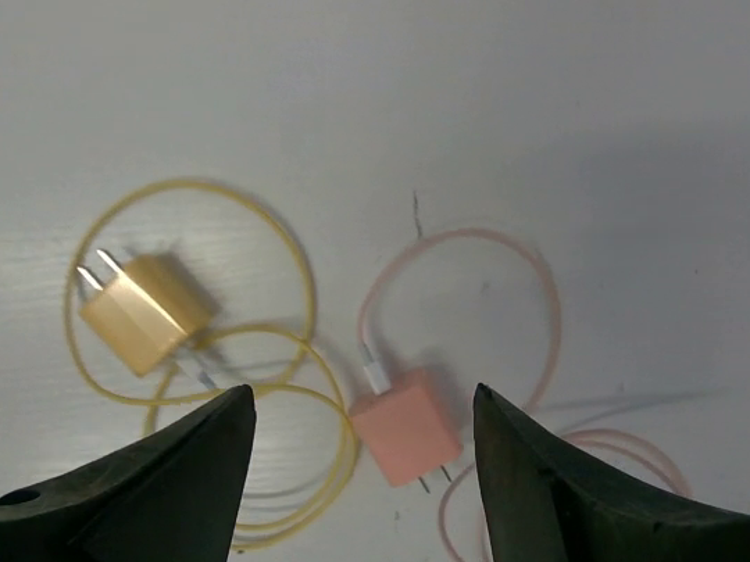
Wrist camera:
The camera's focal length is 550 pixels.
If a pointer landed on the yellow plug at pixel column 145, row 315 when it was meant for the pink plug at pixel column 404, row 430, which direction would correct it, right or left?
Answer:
Right.
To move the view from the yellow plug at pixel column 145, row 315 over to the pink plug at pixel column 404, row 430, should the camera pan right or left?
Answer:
Right.
